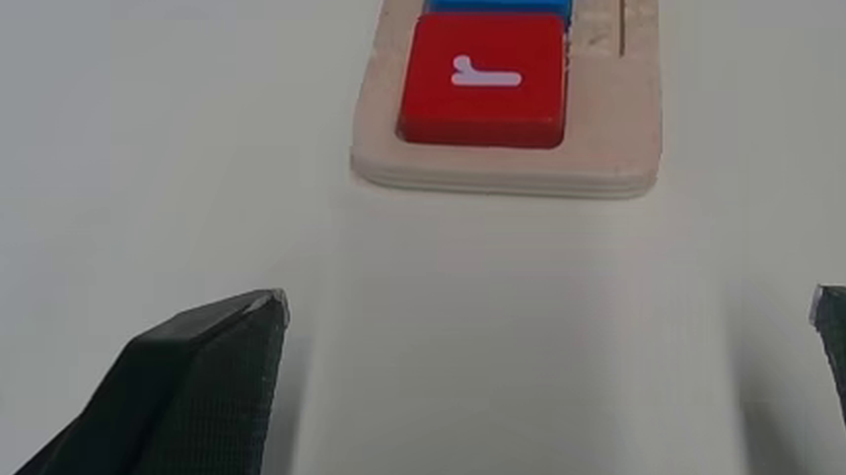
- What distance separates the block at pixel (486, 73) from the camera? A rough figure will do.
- 6 in
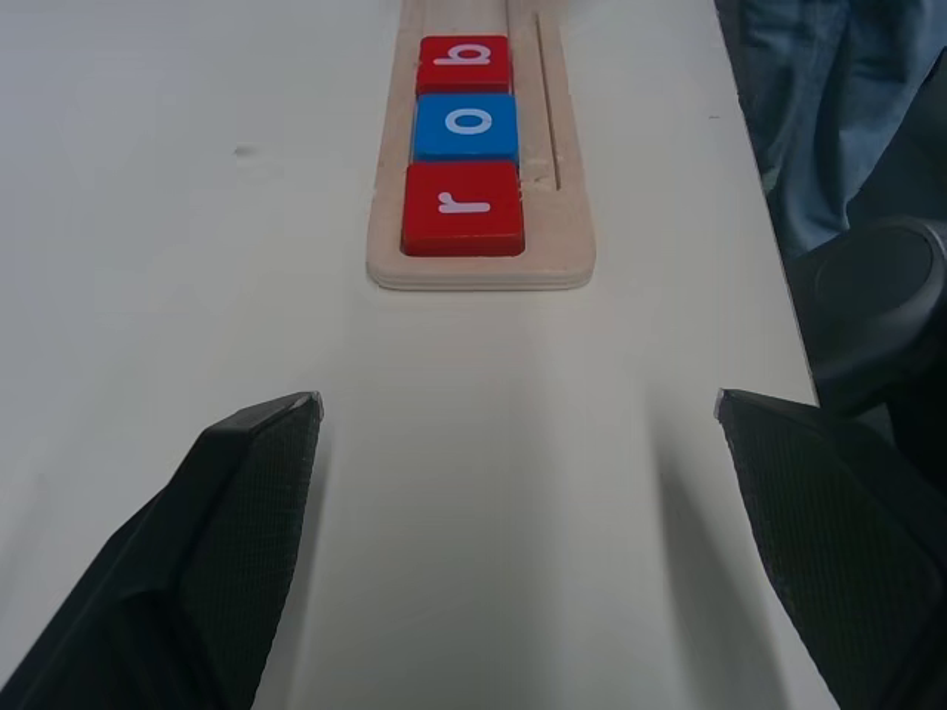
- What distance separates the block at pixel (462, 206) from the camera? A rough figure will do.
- 6 in
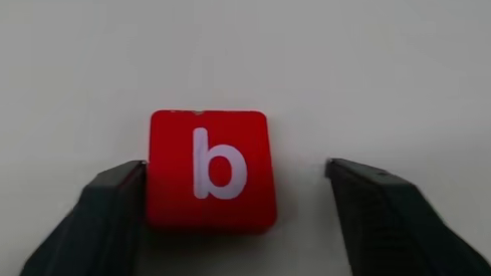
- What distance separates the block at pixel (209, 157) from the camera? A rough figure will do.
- 4 in
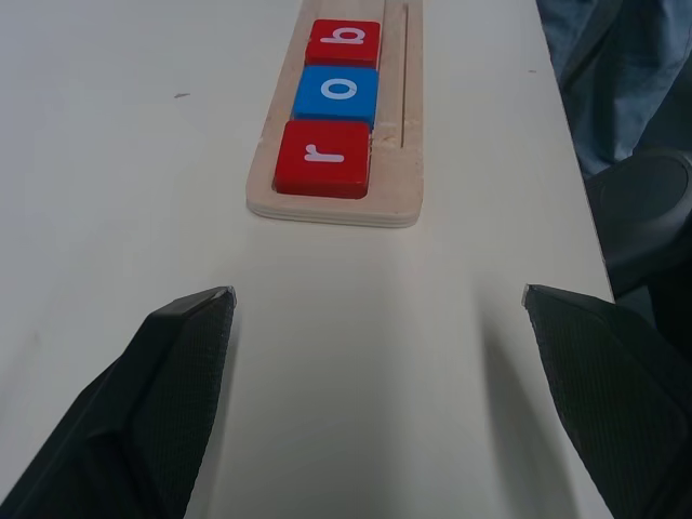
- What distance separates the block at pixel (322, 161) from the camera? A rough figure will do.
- 6 in
